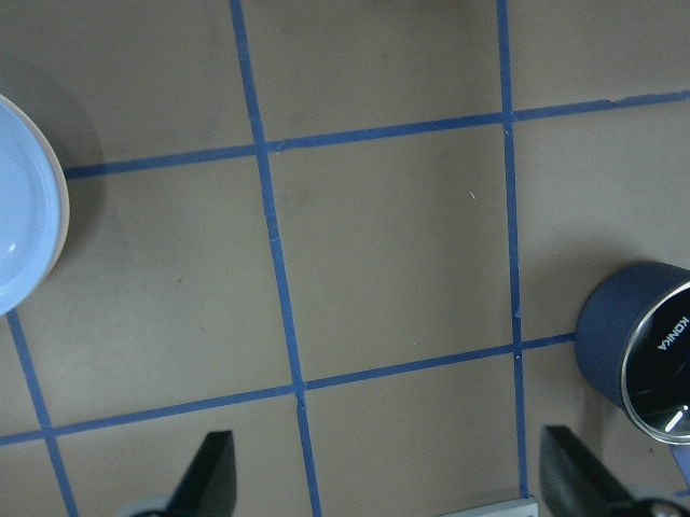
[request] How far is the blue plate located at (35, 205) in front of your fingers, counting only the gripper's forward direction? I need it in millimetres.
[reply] 281
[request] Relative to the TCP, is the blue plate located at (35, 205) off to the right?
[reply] Nope
